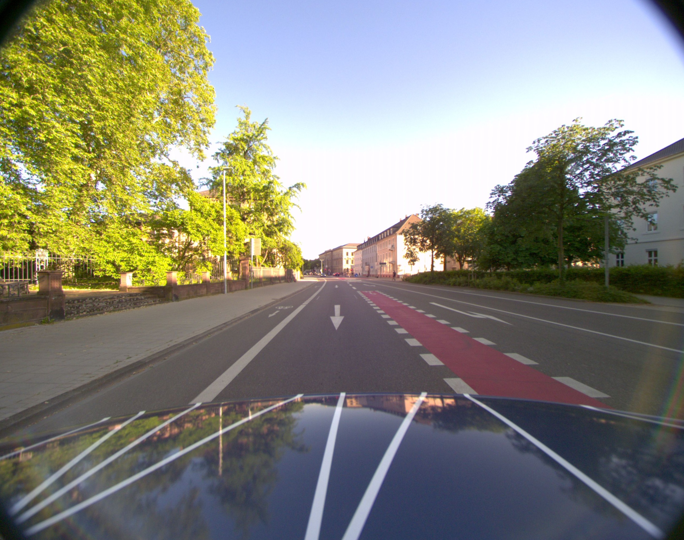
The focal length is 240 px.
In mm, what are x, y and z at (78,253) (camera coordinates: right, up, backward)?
(-24832, 1787, -22531)

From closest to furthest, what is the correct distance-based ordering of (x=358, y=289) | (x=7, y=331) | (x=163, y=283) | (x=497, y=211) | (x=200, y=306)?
(x=7, y=331) < (x=200, y=306) < (x=163, y=283) < (x=497, y=211) < (x=358, y=289)

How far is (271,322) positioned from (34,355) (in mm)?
4973

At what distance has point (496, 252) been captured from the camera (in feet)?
88.3

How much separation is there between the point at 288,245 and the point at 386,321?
95.8 feet

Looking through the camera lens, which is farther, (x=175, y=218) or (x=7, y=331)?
(x=175, y=218)

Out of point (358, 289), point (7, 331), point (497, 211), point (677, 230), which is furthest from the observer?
point (677, 230)

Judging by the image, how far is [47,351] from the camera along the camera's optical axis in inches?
193

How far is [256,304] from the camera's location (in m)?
12.2

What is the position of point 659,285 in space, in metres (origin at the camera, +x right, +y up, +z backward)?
(18.08, -0.71, -13.74)

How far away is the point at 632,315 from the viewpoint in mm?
8809

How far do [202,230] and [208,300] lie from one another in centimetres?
432

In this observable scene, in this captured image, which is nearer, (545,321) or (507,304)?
(545,321)

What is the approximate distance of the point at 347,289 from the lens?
75.1 feet

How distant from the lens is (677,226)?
24.4 meters

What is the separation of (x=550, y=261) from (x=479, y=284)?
10905mm

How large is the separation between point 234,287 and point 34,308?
39.8 feet

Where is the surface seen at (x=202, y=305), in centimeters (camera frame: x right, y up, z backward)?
(-675, -158, -1153)

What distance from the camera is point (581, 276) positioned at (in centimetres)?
1787

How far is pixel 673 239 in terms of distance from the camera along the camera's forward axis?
24.6 meters

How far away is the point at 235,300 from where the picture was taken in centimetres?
1337

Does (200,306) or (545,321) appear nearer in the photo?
(545,321)

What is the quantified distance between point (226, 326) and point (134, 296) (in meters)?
6.90
